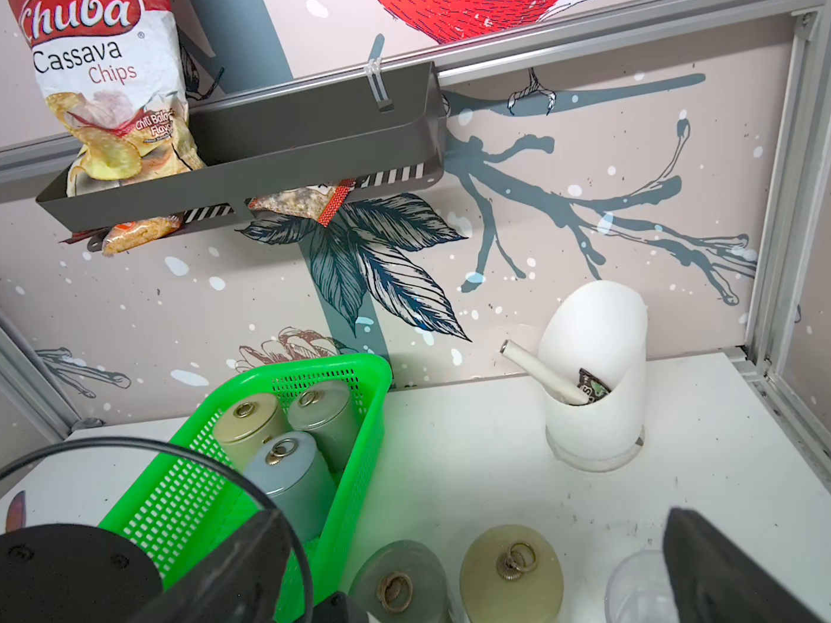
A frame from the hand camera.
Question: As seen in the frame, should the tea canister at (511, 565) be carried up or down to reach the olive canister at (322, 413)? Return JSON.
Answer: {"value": "up"}

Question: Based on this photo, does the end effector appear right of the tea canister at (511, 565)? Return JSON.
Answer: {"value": false}

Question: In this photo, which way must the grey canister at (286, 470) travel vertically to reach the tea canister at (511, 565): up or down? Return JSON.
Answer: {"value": "down"}

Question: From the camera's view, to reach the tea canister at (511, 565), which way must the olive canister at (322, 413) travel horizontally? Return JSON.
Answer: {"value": "right"}

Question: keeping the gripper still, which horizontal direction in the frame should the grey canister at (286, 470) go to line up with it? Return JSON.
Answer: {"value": "right"}

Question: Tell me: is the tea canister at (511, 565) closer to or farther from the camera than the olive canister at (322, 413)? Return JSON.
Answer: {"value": "closer"}

